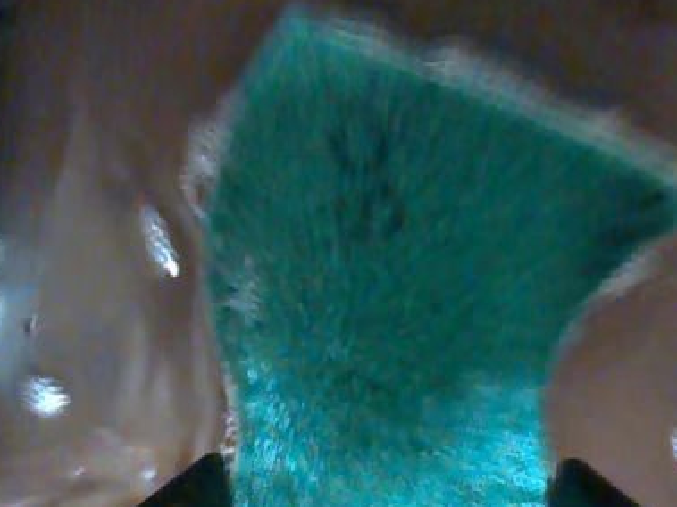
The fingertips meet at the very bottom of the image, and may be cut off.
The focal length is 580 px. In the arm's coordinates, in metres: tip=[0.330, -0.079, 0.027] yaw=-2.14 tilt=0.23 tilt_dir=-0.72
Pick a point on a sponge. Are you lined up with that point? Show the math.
Sponge: at (388, 300)
Going straight down, the gripper lands at: (384, 452)
Error right in the image ≈ 0.000 m
Error up in the image ≈ 0.027 m
Image right, in the arm's axes = (cos(yaw), sin(yaw)) = (cos(-2.14), sin(-2.14)) = (-0.539, -0.842)
Image up, in the arm's axes = (-sin(yaw), cos(yaw)) = (0.842, -0.539)
Move = error right * image right + error up * image up = 0.000 * (-0.539, -0.842) + 0.027 * (0.842, -0.539) = (0.023, -0.015) m
New position = tip + move = (0.330, -0.079) + (0.023, -0.015) = (0.353, -0.094) m
Distance to move = sqrt(0.023^2 + (-0.015)^2) = 0.027 m
Lined up (within 0.02 m)? 0.027 >= 0.02, so no
